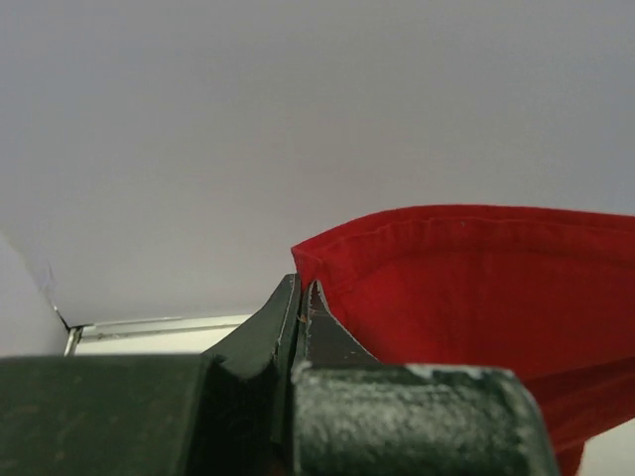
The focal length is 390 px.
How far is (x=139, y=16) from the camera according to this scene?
38.7cm

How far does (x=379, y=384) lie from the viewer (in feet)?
0.10

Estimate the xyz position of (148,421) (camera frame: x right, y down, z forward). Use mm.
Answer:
(-13, 14, 30)

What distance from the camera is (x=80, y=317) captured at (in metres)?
0.74

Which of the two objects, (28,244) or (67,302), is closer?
(28,244)

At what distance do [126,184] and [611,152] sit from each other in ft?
2.54

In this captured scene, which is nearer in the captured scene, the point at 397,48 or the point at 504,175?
the point at 397,48

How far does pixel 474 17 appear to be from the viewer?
44.6cm

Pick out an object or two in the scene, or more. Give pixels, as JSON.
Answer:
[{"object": "clothing", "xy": [466, 288]}]

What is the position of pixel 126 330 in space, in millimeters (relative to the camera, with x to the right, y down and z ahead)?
(-371, 173, 761)

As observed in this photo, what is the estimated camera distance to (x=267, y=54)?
17.19 inches

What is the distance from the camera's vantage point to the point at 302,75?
0.46 meters

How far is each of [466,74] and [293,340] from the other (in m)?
0.52

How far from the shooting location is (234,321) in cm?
79.8

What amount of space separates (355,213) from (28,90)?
18.23 inches

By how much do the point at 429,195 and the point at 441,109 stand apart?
0.16 meters

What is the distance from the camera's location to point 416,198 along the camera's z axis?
0.66m

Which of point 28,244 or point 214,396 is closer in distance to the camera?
point 214,396
